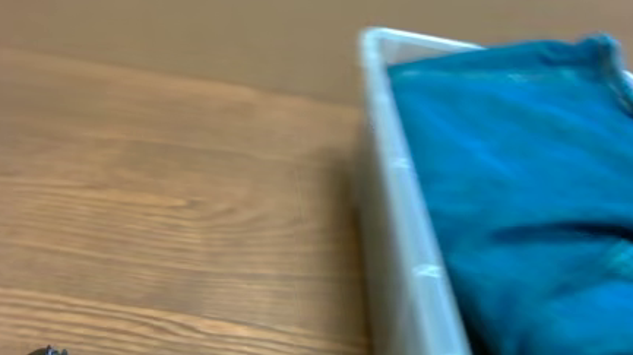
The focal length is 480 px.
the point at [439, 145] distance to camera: 0.32 meters.
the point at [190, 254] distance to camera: 0.35 meters.
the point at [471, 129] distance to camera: 0.35 meters.
